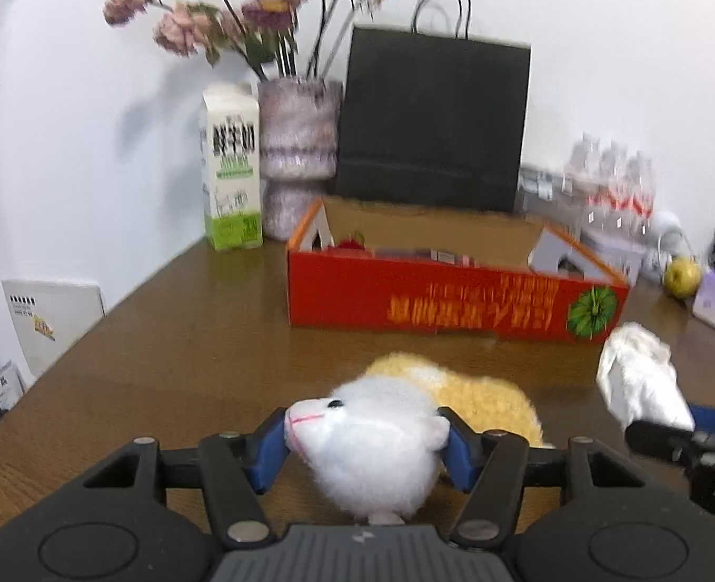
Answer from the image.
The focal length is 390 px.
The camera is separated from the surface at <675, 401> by 13.9cm.
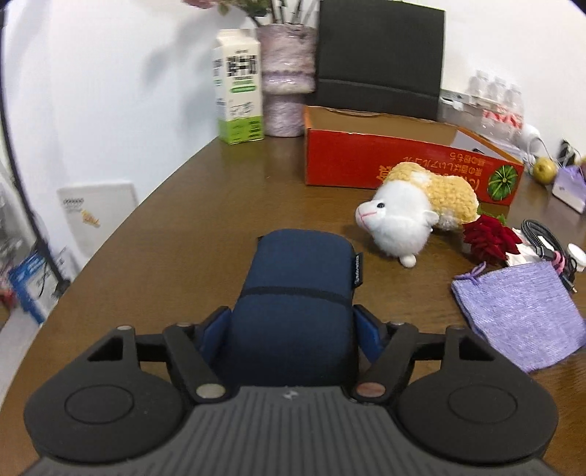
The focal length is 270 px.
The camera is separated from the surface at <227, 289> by 19.0cm.
